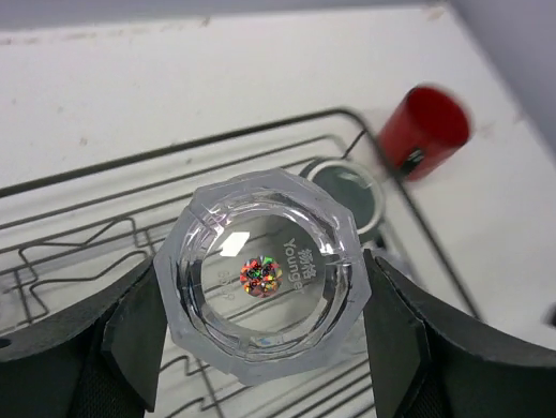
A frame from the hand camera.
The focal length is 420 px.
How far into the scene is the spot at x=485, y=285, counting from the camera?
[a] 487 mm
[b] 957 mm
[c] 683 mm
[d] 1342 mm
-> a
Checking: how far is the spot at x=510, y=20 from my camera right now?
[a] 1391 mm
[b] 702 mm
-> b
camera to the spot at x=388, y=87 distance pls
[a] 602 mm
[b] 1054 mm
-> a
How much distance separates the camera from the spot at x=1, y=331?
[a] 318 mm
[b] 494 mm
-> a
What's the camera depth reading for the spot at x=461, y=95?
[a] 320 mm
[b] 638 mm
[c] 1271 mm
[d] 2534 mm
-> b
